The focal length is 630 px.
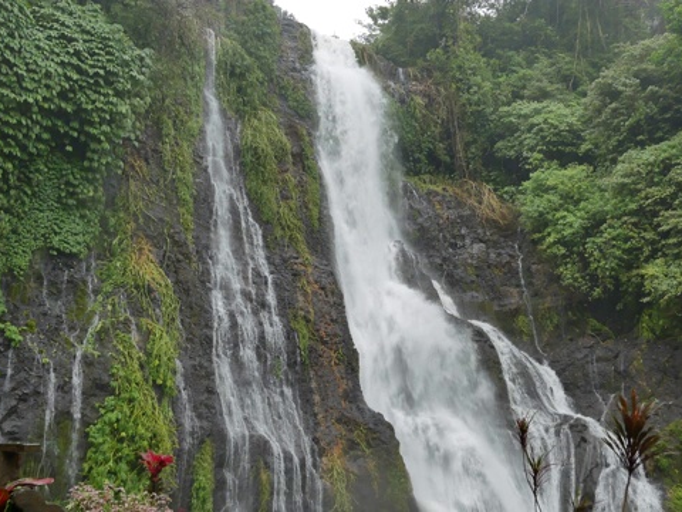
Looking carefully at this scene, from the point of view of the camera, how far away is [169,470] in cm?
822

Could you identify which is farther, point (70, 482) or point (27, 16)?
point (27, 16)

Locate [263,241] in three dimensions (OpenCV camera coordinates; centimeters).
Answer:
(-152, -29, 1226)

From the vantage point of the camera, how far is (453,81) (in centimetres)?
1948

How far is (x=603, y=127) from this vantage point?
1656 centimetres

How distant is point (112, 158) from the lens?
389 inches

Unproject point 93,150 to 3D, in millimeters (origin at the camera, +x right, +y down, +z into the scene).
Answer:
(-3820, -1631, 9659)

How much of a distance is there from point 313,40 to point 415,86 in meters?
3.42

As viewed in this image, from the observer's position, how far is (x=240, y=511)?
878 centimetres

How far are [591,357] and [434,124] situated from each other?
27.6 feet

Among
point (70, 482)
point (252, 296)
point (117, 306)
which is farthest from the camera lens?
point (252, 296)

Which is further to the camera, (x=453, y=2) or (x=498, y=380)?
(x=453, y=2)

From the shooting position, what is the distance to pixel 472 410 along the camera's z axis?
12.3 metres

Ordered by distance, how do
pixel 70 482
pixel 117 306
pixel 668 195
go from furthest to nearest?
pixel 668 195 → pixel 117 306 → pixel 70 482

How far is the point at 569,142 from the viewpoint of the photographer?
56.4ft

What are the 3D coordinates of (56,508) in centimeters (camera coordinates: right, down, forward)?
(-180, 159, 396)

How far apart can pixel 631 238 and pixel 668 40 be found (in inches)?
226

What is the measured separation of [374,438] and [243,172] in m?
6.02

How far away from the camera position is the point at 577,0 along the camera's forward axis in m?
22.3

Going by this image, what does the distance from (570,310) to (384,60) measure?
9.98 metres

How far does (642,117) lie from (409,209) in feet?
20.6

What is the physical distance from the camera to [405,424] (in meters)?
11.5
